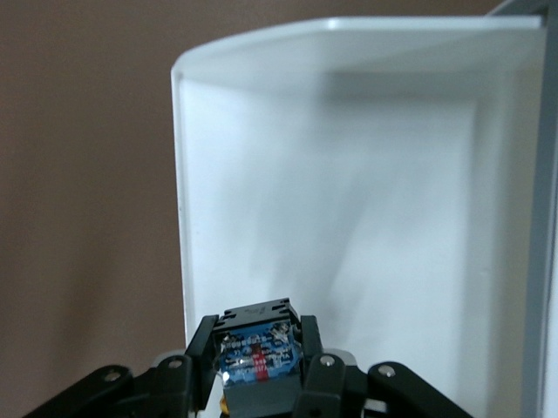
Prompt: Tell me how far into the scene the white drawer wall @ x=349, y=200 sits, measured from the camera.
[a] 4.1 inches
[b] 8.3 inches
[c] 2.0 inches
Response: b

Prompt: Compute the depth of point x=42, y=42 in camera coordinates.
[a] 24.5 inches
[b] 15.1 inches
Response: b

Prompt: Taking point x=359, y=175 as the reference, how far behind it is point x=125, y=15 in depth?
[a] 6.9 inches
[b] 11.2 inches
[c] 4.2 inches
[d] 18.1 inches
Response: a

